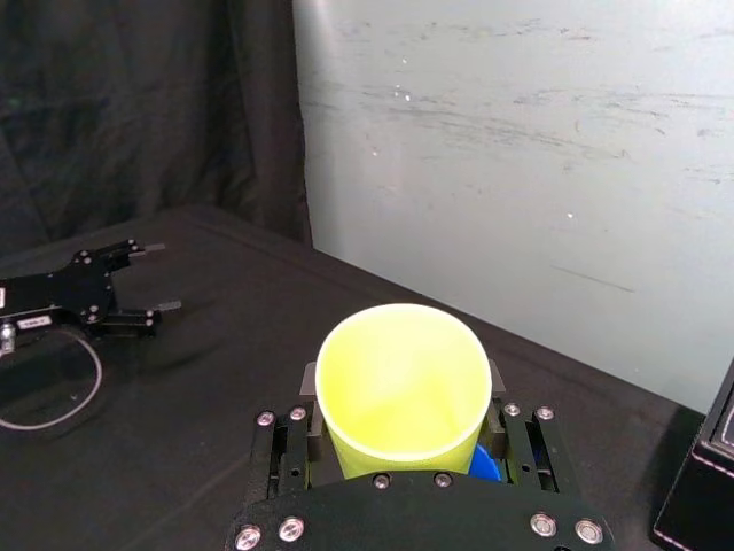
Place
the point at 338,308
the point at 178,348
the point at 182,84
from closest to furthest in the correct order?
the point at 178,348 < the point at 338,308 < the point at 182,84

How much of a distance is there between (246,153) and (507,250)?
0.541 meters

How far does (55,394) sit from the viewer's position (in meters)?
0.430

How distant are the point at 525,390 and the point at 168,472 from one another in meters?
0.313

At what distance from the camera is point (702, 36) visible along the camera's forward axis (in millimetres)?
486

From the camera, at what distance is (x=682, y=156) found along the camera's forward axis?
538 millimetres

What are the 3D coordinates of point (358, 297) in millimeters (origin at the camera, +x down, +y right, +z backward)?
(19, -16, -566)

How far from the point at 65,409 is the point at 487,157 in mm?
650

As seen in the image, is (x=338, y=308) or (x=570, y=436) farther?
(x=338, y=308)

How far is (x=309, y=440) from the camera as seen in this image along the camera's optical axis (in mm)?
156

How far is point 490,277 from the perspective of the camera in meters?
0.817

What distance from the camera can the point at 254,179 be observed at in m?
0.915

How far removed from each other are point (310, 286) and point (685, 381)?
547 millimetres

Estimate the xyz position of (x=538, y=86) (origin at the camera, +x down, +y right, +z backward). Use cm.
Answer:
(-27.5, 23.4, -63.0)

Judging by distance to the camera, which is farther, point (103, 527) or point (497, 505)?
point (103, 527)

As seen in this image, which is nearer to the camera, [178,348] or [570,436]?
[570,436]

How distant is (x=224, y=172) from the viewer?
35.86 inches

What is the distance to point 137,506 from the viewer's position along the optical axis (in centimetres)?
32.6

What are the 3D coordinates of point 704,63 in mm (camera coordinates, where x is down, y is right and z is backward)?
(-241, 366, -492)

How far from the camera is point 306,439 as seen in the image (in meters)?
0.154

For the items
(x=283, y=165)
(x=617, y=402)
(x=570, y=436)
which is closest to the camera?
(x=570, y=436)

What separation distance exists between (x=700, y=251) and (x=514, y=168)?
0.901 feet

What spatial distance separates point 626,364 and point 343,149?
67.0cm
